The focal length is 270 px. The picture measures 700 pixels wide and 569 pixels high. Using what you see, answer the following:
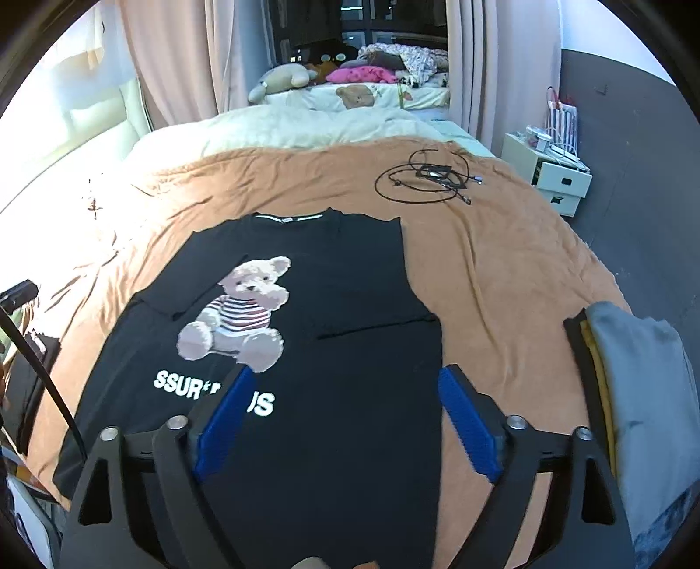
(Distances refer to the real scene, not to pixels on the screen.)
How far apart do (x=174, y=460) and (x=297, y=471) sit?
243 millimetres

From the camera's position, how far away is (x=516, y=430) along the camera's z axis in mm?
67

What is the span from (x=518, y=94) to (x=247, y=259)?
183.5 centimetres

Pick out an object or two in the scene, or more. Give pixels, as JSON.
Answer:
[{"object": "coiled black cable", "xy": [425, 180]}]

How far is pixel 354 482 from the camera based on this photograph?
0.789ft

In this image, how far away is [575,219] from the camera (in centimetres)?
113.8

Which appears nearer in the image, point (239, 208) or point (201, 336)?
point (201, 336)

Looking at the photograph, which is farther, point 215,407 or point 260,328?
point 260,328

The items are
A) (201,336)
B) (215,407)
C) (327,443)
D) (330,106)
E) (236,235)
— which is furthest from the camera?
(330,106)

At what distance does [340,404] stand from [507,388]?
20.8cm

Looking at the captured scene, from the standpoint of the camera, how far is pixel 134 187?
77.5 centimetres

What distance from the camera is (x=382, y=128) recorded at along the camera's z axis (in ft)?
2.642

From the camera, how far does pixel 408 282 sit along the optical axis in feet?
1.375

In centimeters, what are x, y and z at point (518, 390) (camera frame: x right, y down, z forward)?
(21.4, 11.9, 28.8)

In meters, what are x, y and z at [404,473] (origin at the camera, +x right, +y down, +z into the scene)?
(0.059, 0.185, 0.243)

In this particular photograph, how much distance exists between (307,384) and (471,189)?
56.8cm

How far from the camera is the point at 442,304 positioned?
0.394 m

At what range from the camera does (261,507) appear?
0.224 m
